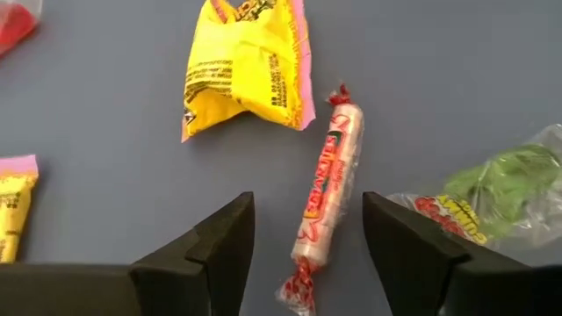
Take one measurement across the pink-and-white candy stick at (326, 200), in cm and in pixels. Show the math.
Actual span ≈ 1.5 cm
Endpoints: (308, 196), (346, 206)
Span in the image = sqrt((346 - 308)^2 + (206 - 196)^2) = 39 px
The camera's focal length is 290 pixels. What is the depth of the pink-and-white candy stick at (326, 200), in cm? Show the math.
Depth = focal length * actual span / span in the image = 290 * 1.5 / 39 = 11.2 cm
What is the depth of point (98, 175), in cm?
12.7
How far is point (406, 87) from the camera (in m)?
0.129
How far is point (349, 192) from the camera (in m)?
0.112
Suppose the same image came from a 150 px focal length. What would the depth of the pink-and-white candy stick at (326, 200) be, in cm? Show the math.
Depth = focal length * actual span / span in the image = 150 * 1.5 / 39 = 5.8 cm
